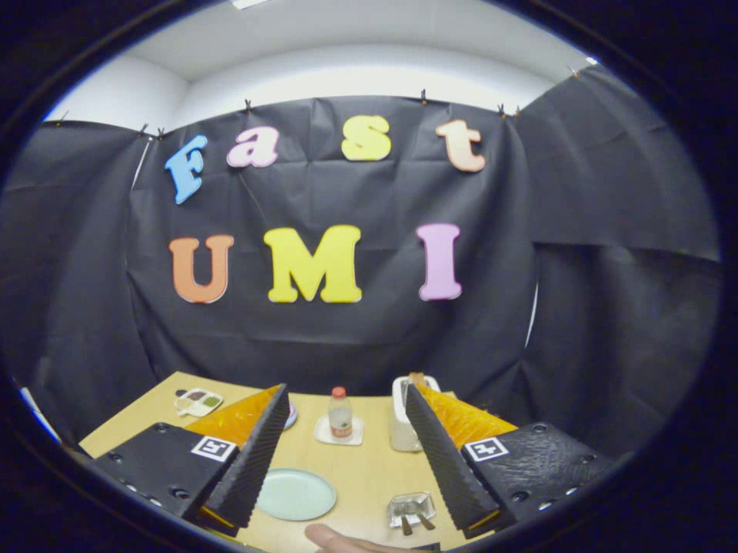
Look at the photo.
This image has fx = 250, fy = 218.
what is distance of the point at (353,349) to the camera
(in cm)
That's 88.1 centimetres.
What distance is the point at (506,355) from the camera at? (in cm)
85.2 centimetres, roughly.
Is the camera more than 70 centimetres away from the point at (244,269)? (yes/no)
Yes
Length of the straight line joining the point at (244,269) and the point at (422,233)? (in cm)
They're about 68.7 centimetres apart.
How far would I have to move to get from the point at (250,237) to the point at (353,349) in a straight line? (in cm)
They're about 62.8 centimetres apart.
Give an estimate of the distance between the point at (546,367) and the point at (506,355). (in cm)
Around 19.9 centimetres.
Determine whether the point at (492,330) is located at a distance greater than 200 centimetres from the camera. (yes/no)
No
